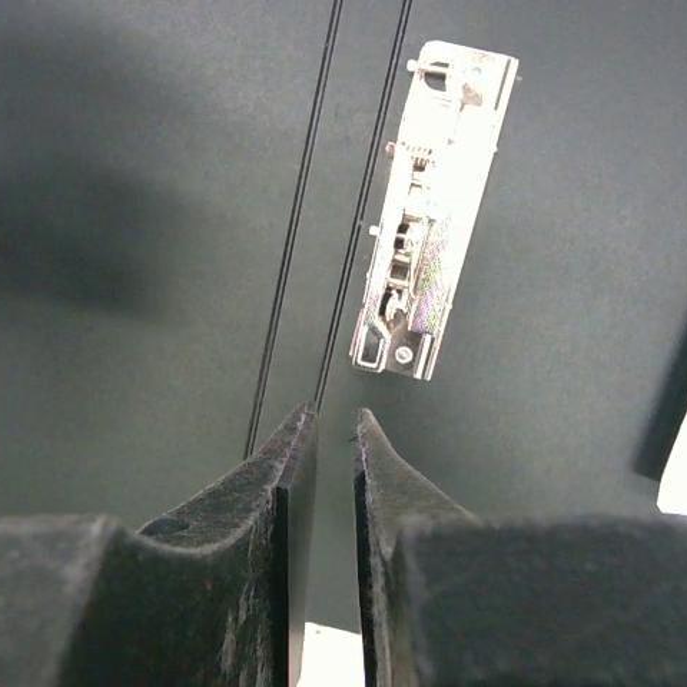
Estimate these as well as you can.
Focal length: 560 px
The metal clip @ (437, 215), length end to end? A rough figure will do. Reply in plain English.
Measured end to end, the metal clip @ (437, 215) is approximately 10 cm.
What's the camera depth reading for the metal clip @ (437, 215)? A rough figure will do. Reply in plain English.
From where the picture was taken, the metal clip @ (437, 215) is about 17 cm away.
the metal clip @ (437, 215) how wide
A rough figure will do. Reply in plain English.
A gripper closing on the metal clip @ (437, 215) needs an opening of about 3 cm.
